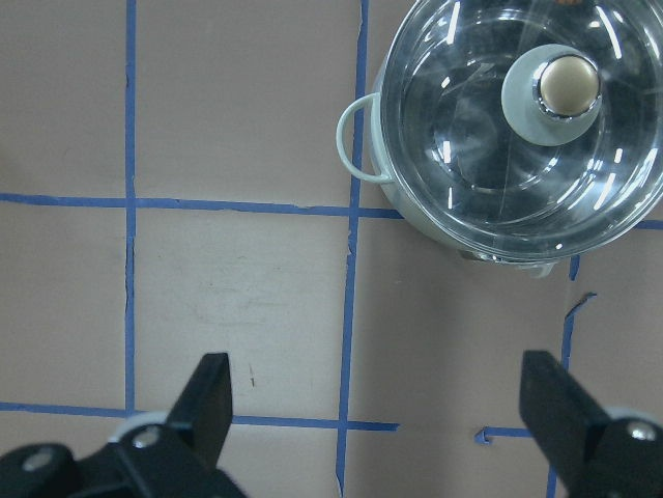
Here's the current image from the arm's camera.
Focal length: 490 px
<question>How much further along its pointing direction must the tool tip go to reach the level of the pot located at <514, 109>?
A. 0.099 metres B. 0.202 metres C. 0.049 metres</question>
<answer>B</answer>
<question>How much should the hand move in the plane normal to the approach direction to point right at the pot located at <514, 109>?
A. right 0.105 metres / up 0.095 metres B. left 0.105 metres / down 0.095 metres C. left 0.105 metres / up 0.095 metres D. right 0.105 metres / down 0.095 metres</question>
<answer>A</answer>
